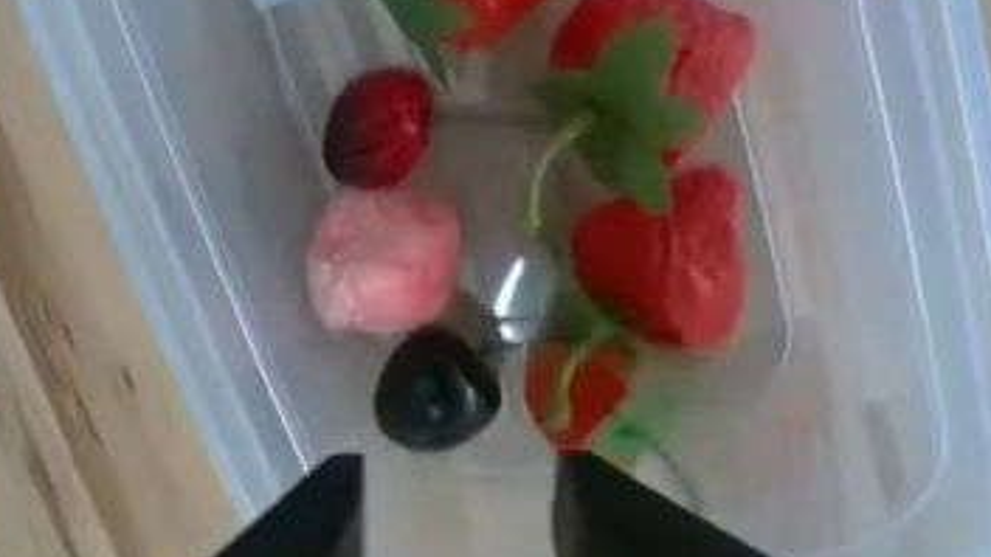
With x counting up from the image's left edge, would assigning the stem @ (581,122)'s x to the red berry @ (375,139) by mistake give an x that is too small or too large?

Too large.

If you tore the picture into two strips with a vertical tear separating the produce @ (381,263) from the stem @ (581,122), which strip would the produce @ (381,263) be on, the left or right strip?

Left.

